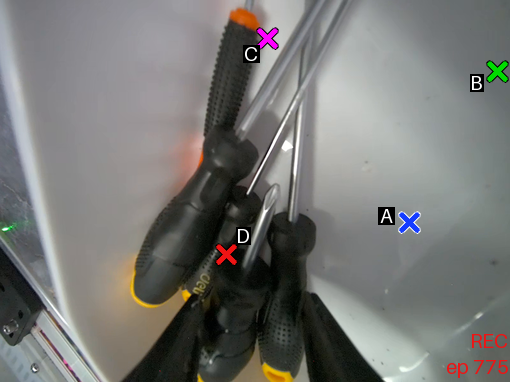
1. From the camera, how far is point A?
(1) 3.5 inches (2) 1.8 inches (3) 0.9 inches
1
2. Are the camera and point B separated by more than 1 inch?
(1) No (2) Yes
2
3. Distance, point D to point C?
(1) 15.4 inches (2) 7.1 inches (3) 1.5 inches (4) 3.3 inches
4
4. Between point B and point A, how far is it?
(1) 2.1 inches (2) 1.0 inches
1
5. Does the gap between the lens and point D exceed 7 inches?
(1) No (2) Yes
1
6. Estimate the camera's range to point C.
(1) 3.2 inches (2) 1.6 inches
1
